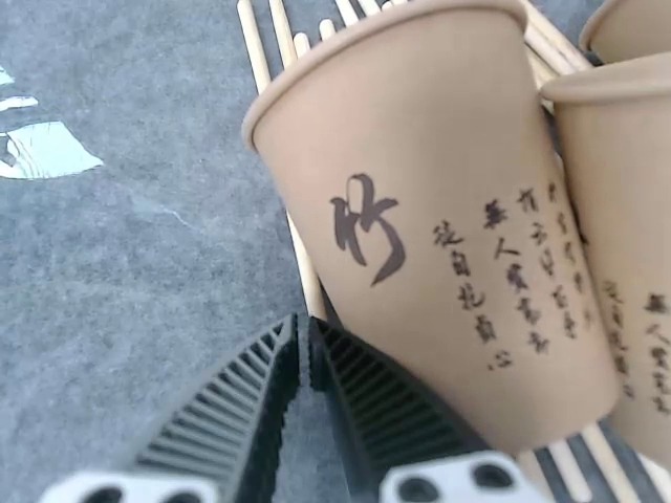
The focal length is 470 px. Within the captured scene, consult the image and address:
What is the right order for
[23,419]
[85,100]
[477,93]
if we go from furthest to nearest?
[85,100], [23,419], [477,93]

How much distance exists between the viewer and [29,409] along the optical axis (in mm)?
145

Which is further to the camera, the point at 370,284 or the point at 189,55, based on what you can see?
the point at 189,55

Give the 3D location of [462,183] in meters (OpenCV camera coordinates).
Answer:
(0.025, -0.013, 0.091)

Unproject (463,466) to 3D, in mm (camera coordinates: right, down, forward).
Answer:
(20, 33, 73)

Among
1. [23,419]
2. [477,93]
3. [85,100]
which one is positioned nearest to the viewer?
[477,93]

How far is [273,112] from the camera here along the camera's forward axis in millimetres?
102

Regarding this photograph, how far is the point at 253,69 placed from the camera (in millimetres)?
176

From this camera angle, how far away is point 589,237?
0.104 metres

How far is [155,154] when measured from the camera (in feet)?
0.547

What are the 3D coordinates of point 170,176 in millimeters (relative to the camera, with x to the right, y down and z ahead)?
(-57, -26, 165)

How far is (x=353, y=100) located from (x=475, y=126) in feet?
0.078

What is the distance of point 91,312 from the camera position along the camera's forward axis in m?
0.152

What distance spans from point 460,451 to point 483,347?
0.024 m

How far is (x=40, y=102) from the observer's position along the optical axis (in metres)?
0.171

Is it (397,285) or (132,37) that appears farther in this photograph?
(132,37)

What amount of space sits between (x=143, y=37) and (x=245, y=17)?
0.129 feet

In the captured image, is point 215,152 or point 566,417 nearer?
point 566,417

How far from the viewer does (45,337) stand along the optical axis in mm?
150

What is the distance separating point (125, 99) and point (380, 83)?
120 mm

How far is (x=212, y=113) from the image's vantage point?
17.1 centimetres

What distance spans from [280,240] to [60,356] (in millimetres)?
78

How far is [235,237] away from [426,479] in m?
0.108
